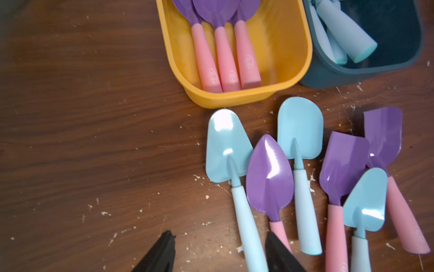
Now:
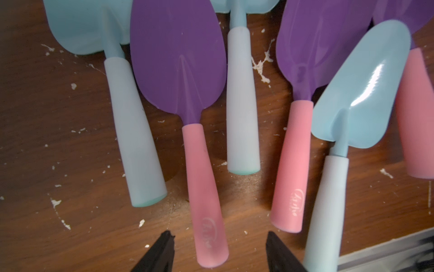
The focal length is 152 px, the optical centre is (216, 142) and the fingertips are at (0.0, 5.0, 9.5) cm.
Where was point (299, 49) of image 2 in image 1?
[331, 176]
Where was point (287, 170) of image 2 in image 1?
[334, 250]
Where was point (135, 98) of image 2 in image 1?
[248, 208]
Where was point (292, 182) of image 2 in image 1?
[338, 257]
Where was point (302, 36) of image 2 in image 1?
[332, 171]
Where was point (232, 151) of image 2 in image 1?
[302, 239]
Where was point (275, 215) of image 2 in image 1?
out of view
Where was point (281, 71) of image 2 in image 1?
[321, 187]
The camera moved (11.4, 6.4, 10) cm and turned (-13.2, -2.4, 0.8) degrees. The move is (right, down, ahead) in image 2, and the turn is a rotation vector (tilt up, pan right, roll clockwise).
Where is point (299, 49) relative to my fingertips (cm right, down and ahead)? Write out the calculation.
Same point in image 1: (331, 176)
Lens distortion: small, but non-square pixels can throw off triangulation
Depth by eye ≈ 12.5 cm
Right of the camera ≈ 6.8 cm
Down from the camera ≈ -7.1 cm
Offset = (right, down, depth) - fingertips = (6.8, -7.1, 12.5) - (0.0, 5.0, 9.5) = (6.8, -12.1, 3.0) cm
Would closing now pinch that exact spot? no
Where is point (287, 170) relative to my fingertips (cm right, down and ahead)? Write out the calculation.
Same point in image 1: (334, 250)
Lens distortion: small, but non-square pixels can throw off triangulation
Depth by eye ≈ 12.9 cm
Right of the camera ≈ 6.0 cm
Down from the camera ≈ 2.2 cm
Offset = (right, down, depth) - fingertips = (6.0, 2.2, 12.9) - (0.0, 5.0, 9.5) = (6.0, -2.8, 3.4) cm
Would closing now pinch that exact spot? no
